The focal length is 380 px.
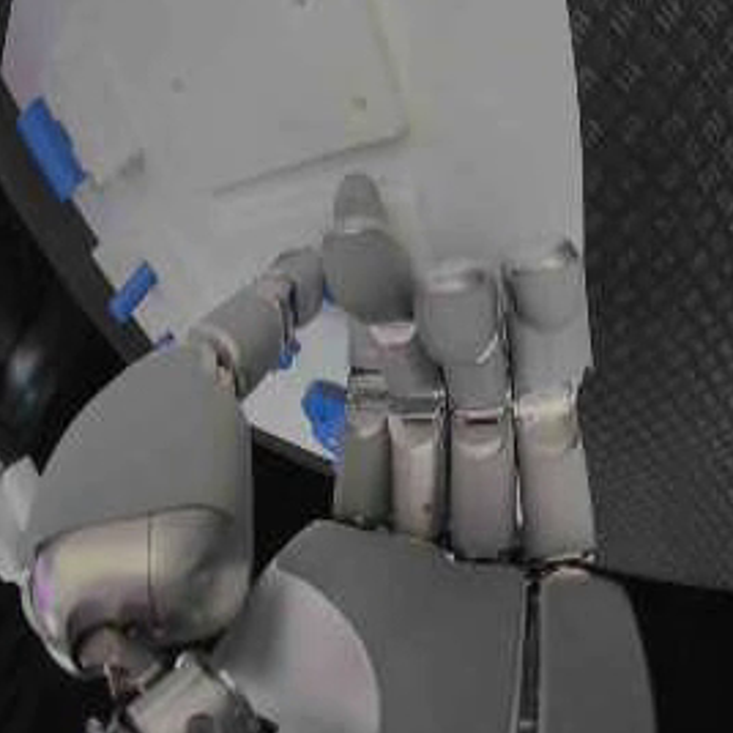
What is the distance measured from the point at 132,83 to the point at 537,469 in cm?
19.7

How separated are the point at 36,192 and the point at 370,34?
16.97 inches

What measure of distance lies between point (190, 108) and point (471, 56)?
10.9 cm

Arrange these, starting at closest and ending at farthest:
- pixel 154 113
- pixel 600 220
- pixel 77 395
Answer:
pixel 600 220, pixel 154 113, pixel 77 395

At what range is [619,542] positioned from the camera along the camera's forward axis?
0.200 m

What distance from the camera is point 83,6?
108mm

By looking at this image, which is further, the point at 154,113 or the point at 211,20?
the point at 154,113

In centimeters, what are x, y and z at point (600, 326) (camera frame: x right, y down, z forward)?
(8.4, -0.9, 12.1)

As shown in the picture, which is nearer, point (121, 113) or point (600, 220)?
point (600, 220)

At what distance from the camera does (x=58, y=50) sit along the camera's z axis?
12.8 centimetres

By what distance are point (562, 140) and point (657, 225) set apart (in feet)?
0.120

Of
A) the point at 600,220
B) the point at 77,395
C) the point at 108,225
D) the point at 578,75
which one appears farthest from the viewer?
the point at 77,395

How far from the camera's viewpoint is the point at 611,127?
0.266 ft

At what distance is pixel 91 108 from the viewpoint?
14.7 cm

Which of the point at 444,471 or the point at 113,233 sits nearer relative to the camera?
the point at 444,471

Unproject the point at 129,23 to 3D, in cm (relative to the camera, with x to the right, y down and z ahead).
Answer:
(-9.5, -11.1, 10.7)

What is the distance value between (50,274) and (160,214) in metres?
0.501

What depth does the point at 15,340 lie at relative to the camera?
458 millimetres

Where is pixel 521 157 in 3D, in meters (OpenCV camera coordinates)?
(0.045, -0.047, 0.096)

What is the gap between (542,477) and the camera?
9.6 centimetres

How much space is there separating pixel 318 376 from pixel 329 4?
0.529 feet

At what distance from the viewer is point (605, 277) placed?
0.109 meters

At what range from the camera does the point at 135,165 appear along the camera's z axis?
0.559ft
